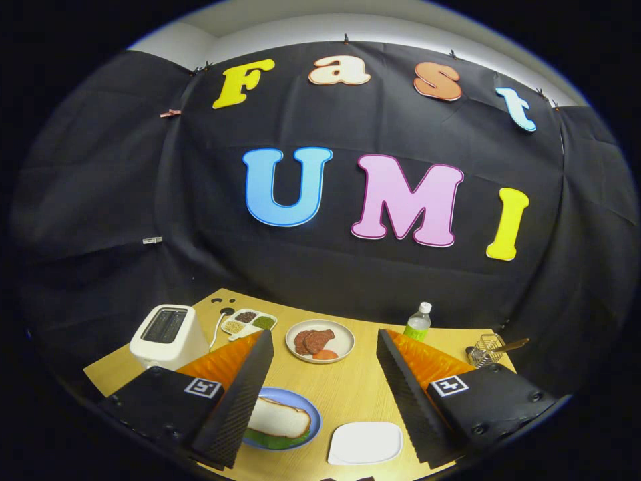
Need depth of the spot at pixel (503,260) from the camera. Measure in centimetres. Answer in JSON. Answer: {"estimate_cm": 59.2}
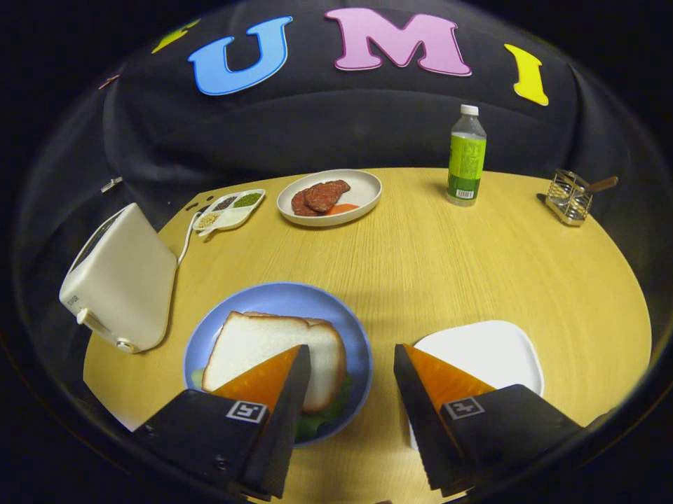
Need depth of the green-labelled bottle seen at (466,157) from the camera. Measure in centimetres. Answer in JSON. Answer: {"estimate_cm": 30.4}
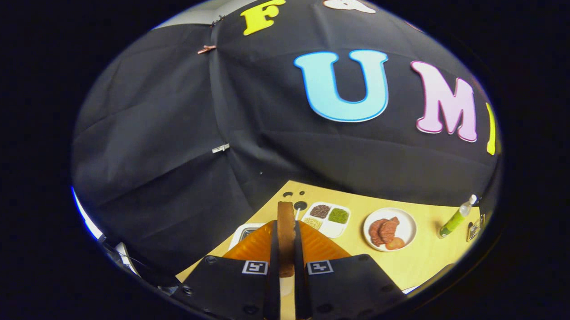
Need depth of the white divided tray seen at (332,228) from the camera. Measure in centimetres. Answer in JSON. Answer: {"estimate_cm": 41.6}
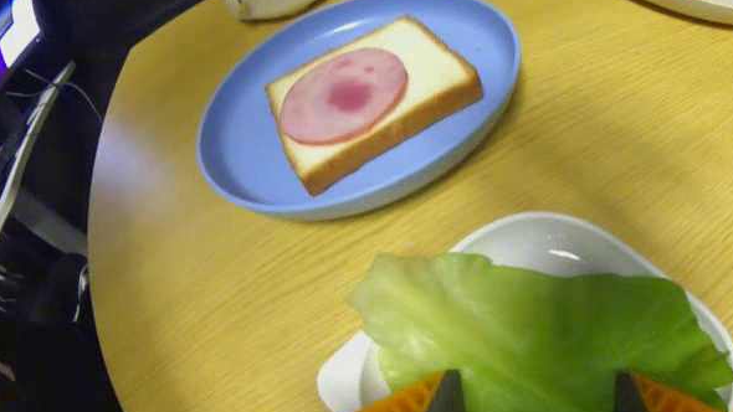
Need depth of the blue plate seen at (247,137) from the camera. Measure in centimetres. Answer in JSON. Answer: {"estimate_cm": 26.5}
